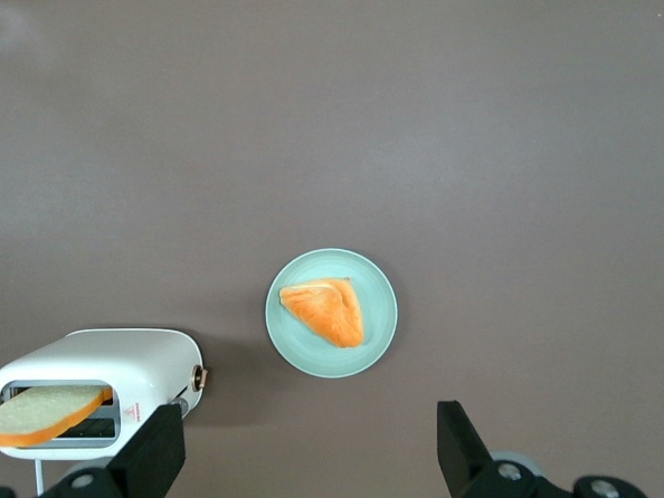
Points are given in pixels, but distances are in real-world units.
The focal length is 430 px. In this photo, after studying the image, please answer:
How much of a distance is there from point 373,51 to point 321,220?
0.873 feet

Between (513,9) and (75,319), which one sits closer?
(513,9)

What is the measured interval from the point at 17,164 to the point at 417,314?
670mm

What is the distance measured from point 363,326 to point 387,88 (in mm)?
365

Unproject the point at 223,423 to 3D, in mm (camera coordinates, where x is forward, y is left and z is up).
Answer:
(698, 176, -284)

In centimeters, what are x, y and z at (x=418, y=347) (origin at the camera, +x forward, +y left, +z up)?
(67.6, -13.7, -15.6)

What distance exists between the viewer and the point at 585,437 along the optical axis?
679 millimetres

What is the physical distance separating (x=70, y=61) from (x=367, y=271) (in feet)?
1.832

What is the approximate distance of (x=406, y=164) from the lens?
25.80 inches

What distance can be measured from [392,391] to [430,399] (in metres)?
0.062

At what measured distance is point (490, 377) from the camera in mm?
676

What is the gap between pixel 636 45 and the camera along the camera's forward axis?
2.070ft

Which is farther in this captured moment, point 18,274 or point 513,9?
point 18,274

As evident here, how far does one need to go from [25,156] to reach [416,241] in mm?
625

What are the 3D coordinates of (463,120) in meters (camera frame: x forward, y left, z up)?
(0.648, -0.199, 0.196)

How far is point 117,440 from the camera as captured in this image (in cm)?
53.6

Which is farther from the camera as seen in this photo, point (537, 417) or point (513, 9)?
point (537, 417)

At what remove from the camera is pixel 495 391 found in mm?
677

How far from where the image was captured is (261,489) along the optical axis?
0.705 metres

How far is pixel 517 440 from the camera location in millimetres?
683

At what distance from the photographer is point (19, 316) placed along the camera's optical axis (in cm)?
69.7
